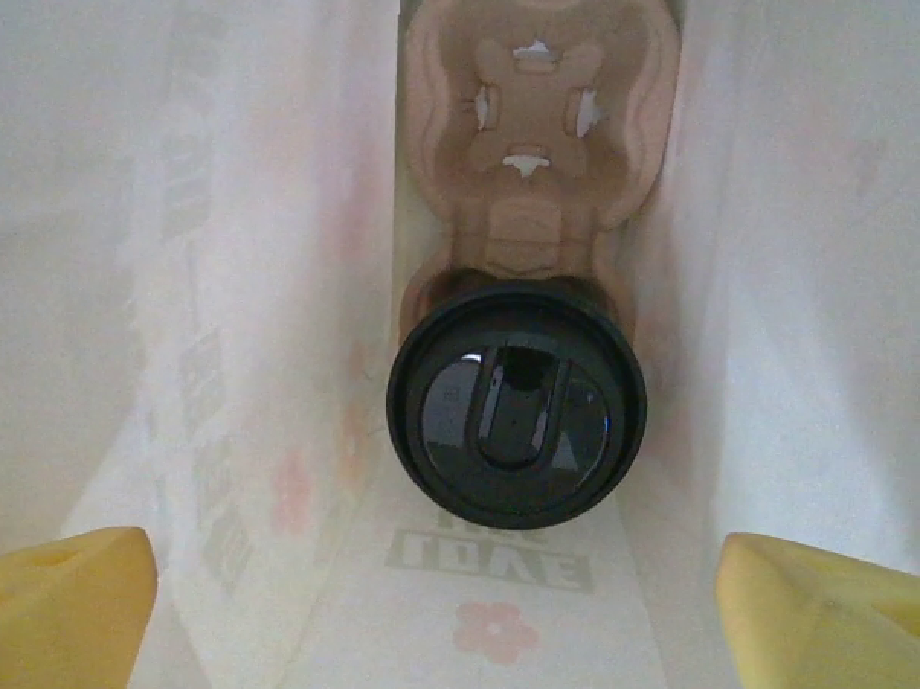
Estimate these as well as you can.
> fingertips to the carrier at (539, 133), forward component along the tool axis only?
23 centimetres
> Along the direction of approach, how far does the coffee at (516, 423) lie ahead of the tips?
9 centimetres
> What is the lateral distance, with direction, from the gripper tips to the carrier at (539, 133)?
5 centimetres to the right
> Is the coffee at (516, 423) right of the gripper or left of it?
right
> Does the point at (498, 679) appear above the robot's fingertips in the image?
no
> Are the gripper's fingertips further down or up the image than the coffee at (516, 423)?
down
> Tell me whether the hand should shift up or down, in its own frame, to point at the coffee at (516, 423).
down
